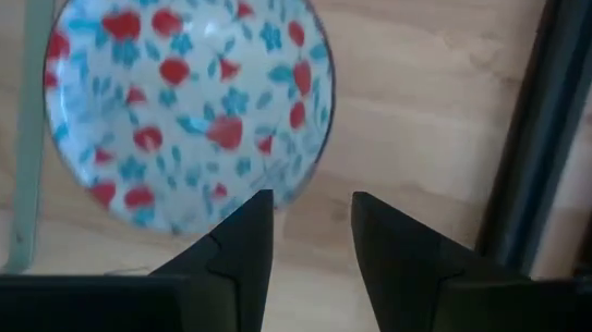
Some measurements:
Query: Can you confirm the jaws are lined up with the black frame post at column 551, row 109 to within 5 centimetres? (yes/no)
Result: no
